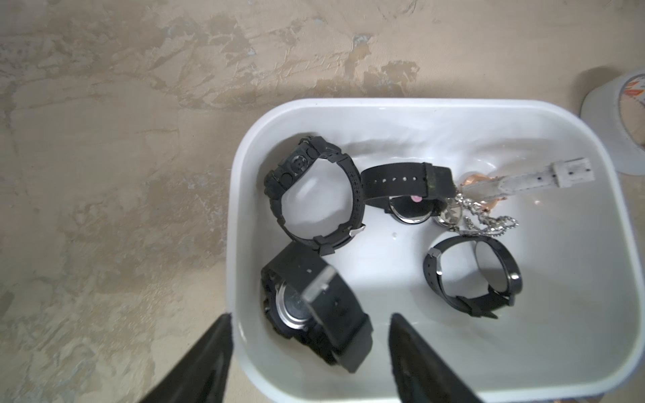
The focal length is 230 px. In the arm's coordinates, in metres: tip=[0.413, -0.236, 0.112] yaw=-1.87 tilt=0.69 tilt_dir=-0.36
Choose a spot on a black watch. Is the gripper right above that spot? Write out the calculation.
Black watch: pixel (313, 303)
Going straight down, the gripper lands at: (310, 312)
Offset right in the picture ≈ 0.002 m
Offset up in the picture ≈ 0.004 m
Picture right, in the arm's axes = (cos(yaw), sin(yaw)) = (cos(-1.87), sin(-1.87)) = (-0.295, -0.956)
Picture up, in the arm's axes = (-sin(yaw), cos(yaw)) = (0.956, -0.295)
Move = offset right * picture right + offset up * picture up = 0.002 * (-0.295, -0.956) + 0.004 * (0.956, -0.295) = (0.003, -0.003) m
Goal = tip + move = (0.413, -0.236) + (0.003, -0.003) = (0.416, -0.239) m
Distance to move = sqrt(0.003^2 + (-0.003)^2) = 0.004 m
Lined up (within 0.02 m)? 0.004 < 0.02, so yes
